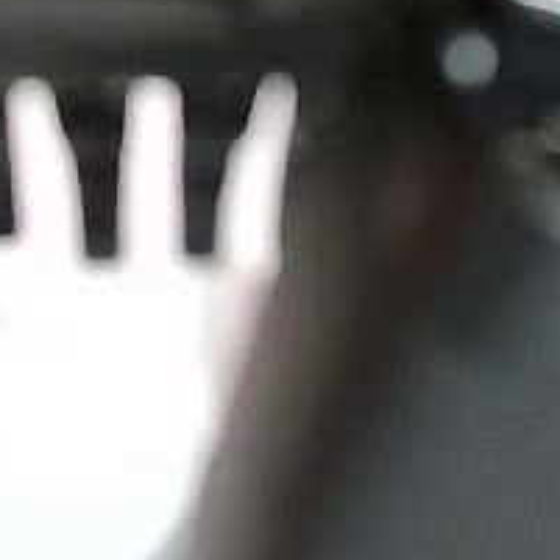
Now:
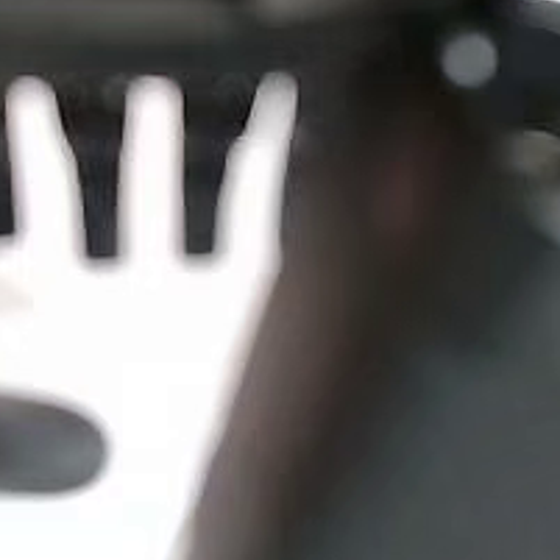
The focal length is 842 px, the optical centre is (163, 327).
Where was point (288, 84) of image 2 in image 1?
on the gripper
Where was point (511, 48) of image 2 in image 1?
on the gripper
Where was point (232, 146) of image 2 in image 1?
on the gripper
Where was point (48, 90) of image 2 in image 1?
on the gripper
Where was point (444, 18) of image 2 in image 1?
on the gripper
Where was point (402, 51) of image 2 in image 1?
on the gripper
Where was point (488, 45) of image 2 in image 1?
on the gripper
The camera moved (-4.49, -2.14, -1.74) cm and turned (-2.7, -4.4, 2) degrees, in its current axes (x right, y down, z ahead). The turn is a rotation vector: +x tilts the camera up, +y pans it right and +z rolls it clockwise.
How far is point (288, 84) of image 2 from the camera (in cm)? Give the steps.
Match in image 1: it moves with the camera, so can't triangulate
Depth ≈ 8.3 cm
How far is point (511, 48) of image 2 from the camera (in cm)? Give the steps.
Match in image 1: it moves with the camera, so can't triangulate
Depth ≈ 6.7 cm
